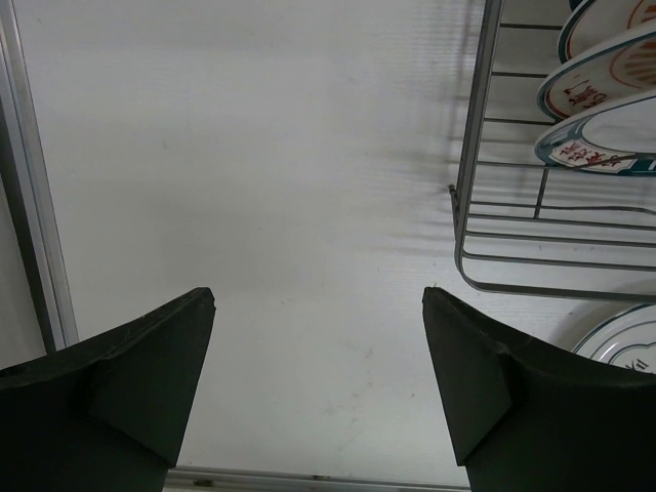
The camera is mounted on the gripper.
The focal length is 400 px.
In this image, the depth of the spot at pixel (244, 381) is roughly 39.6 centimeters.
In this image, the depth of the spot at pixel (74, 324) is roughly 38.6 centimeters.
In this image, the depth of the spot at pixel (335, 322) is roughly 36.8 centimeters.
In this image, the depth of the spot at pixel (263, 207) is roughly 33.4 centimeters.
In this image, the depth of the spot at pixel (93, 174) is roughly 32.9 centimeters.
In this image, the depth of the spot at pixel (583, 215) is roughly 32.4 centimeters.
